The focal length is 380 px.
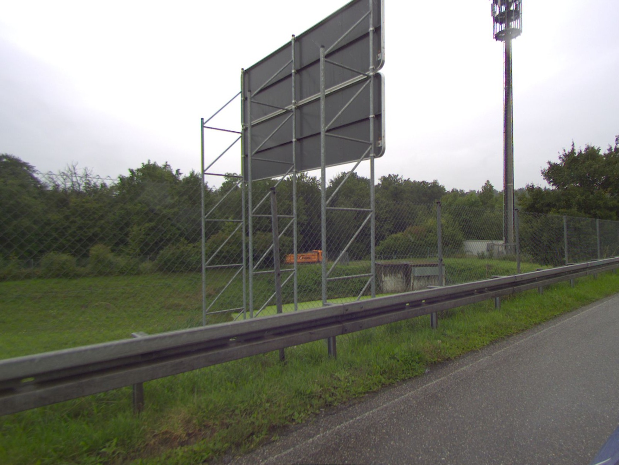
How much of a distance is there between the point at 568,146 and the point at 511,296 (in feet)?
70.3

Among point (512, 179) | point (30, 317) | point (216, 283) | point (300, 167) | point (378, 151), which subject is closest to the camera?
point (378, 151)

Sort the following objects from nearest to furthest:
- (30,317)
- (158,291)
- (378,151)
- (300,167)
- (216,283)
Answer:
(378,151) → (300,167) → (30,317) → (158,291) → (216,283)

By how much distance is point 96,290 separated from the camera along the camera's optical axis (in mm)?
34923

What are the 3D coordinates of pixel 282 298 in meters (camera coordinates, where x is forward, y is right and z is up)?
(41.64, -2.85, -6.77)

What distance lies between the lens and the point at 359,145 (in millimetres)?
6282

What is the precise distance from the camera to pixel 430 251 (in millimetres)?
57464

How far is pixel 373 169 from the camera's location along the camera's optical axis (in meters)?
5.90

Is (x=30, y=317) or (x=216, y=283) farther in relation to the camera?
(x=216, y=283)

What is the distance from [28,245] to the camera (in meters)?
50.0

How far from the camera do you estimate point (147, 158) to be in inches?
2247

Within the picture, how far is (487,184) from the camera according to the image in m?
76.2

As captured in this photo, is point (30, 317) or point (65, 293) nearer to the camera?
point (30, 317)

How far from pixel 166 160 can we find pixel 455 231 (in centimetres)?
5178

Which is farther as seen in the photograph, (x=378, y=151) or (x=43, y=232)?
(x=43, y=232)

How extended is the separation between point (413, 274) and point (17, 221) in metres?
47.6

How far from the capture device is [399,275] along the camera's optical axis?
47.3m

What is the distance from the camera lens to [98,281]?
36.1m

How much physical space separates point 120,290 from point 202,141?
104ft

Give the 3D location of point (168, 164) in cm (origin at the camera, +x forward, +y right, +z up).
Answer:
(7115, -2552, 1185)

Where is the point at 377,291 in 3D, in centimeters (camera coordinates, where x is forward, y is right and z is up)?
(4653, 834, -696)

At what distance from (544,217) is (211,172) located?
21.4 m

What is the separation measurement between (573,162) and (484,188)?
56700mm
